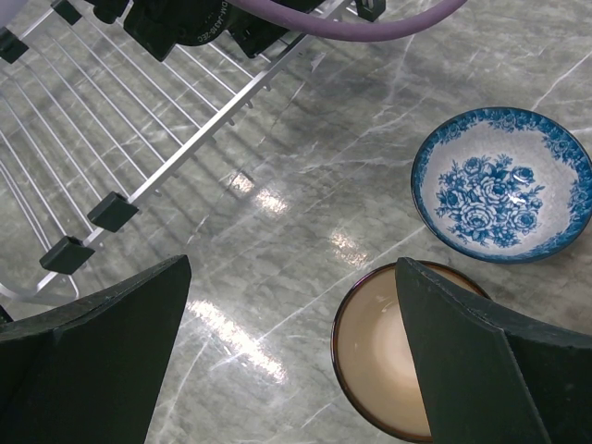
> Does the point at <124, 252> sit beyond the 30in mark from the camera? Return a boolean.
false
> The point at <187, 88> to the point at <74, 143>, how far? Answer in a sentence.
The point at <74, 143> lies at a distance from the point at <187, 88> of about 6.3in.
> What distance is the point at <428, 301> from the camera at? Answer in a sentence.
The point at <428, 301> sits 4.3in from the camera.
